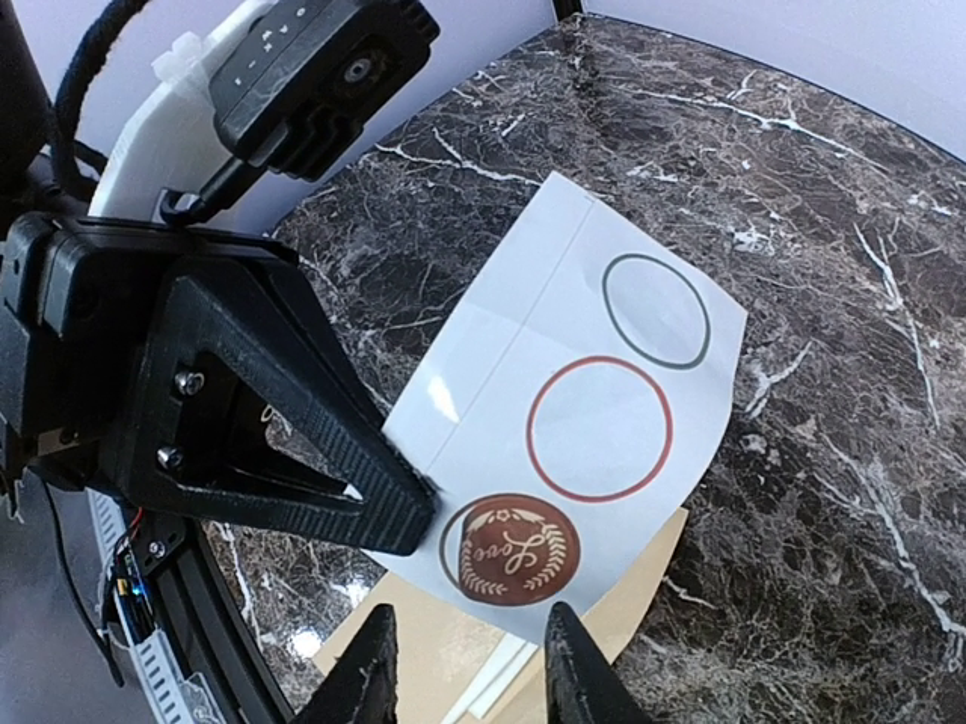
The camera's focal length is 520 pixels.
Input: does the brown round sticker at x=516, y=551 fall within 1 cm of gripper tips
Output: nope
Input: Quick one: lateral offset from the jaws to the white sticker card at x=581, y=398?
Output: right by 23 mm
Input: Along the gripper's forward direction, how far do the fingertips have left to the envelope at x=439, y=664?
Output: about 101 mm
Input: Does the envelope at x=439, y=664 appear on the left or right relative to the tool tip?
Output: left
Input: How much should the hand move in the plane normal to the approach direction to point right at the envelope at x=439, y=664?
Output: left by 18 mm; down by 182 mm
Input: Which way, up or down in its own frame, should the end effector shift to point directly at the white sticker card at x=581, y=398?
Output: up
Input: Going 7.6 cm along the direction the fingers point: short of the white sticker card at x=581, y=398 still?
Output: nope
